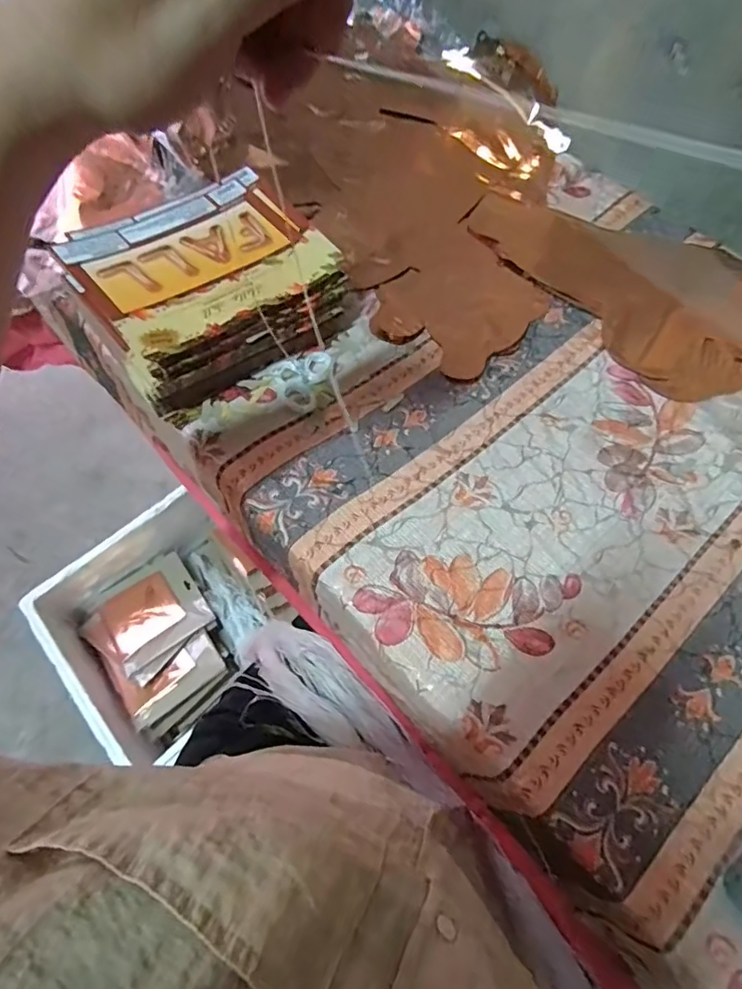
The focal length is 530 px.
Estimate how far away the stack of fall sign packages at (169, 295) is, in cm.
51.3
